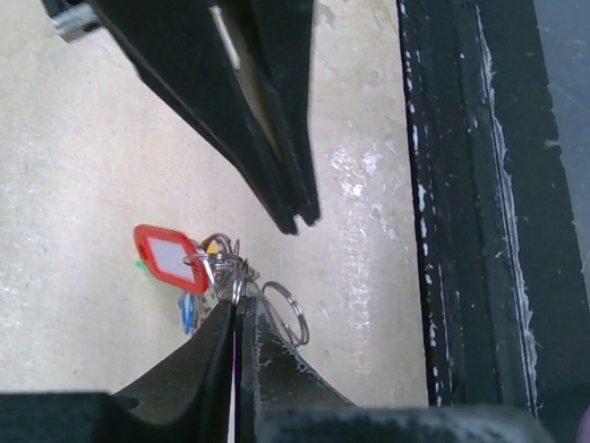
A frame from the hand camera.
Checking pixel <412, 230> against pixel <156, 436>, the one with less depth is pixel <156, 436>.
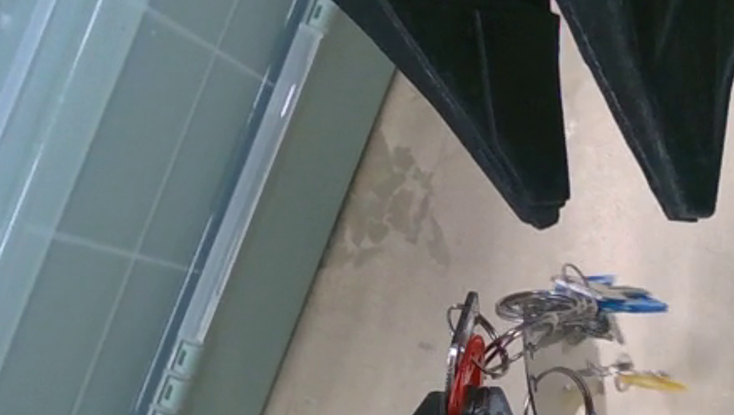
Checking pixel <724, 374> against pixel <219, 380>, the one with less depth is pixel <724, 374>.
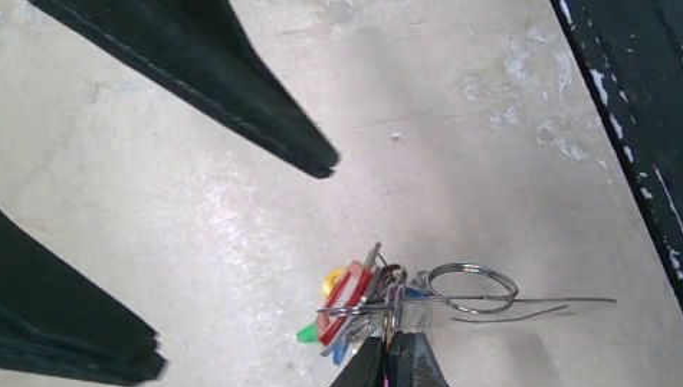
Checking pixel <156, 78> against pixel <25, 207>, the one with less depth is pixel <156, 78>.
